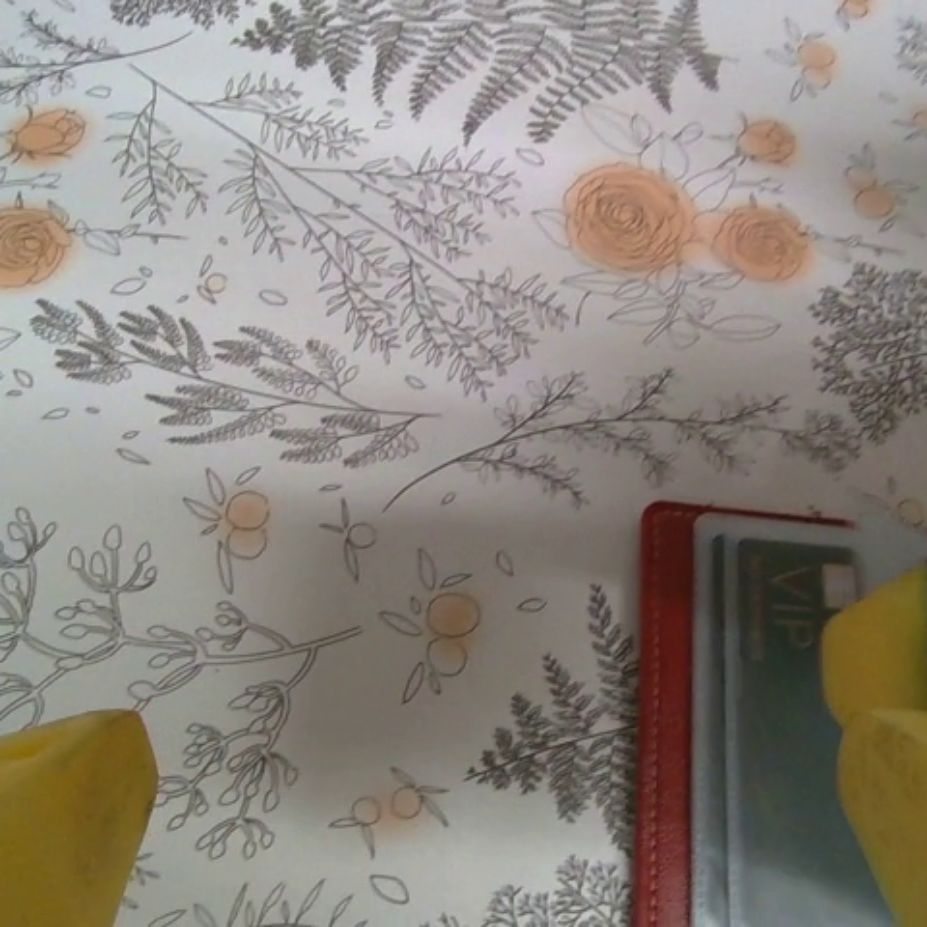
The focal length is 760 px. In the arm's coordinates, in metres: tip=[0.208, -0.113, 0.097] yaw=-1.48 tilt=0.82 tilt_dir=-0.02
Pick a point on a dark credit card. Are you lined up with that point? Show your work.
Dark credit card: at (798, 860)
Going straight down, the gripper lands at: (479, 743)
Offset right in the picture: about 0.071 m
Offset up in the picture: about -0.026 m
Picture right, in the arm's axes = (cos(yaw), sin(yaw)) = (cos(-1.48), sin(-1.48)) = (0.091, -0.996)
Picture up, in the arm's axes = (-sin(yaw), cos(yaw)) = (0.996, 0.091)
Move = offset right * picture right + offset up * picture up = 0.071 * (0.091, -0.996) + (-0.026) * (0.996, 0.091) = (-0.019, -0.073) m
New position = tip + move = (0.208, -0.113) + (-0.019, -0.073) = (0.189, -0.186) m
Distance to move = sqrt((-0.019)^2 + (-0.073)^2) = 0.075 m
Lined up (within 0.02 m)? 0.075 >= 0.02, so no
